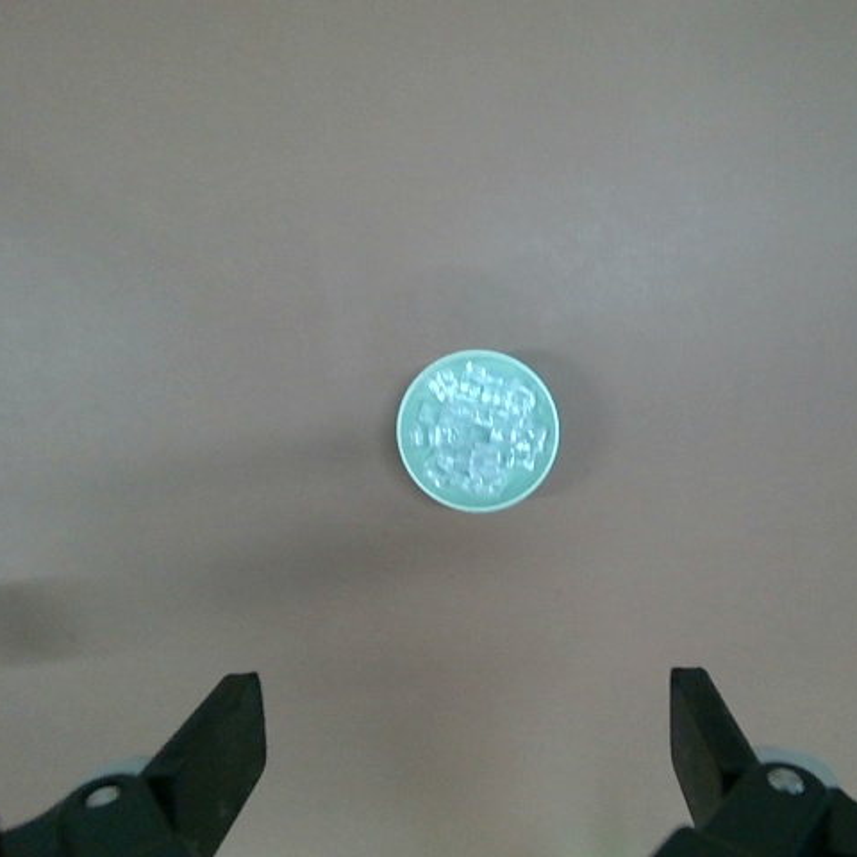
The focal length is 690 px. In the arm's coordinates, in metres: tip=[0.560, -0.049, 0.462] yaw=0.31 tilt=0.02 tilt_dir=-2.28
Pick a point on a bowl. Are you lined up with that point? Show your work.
Bowl: pixel (479, 429)
Going straight down, the gripper lands at: (503, 437)
Error right in the image ≈ -0.020 m
Error up in the image ≈ 0.007 m
Image right, in the arm's axes = (cos(yaw), sin(yaw)) = (cos(0.31), sin(0.31)) = (0.952, 0.305)
Image up, in the arm's axes = (-sin(yaw), cos(yaw)) = (-0.305, 0.952)
Move = error right * image right + error up * image up = -0.020 * (0.952, 0.305) + 0.007 * (-0.305, 0.952) = (-0.021, 0.001) m
Target = tip + move = (0.560, -0.049) + (-0.021, 0.001) = (0.539, -0.048) m
Length of the move = sqrt((-0.021)^2 + 0.001^2) = 0.021 m
Lined up (within 0.02 m)? 0.021 >= 0.02, so no
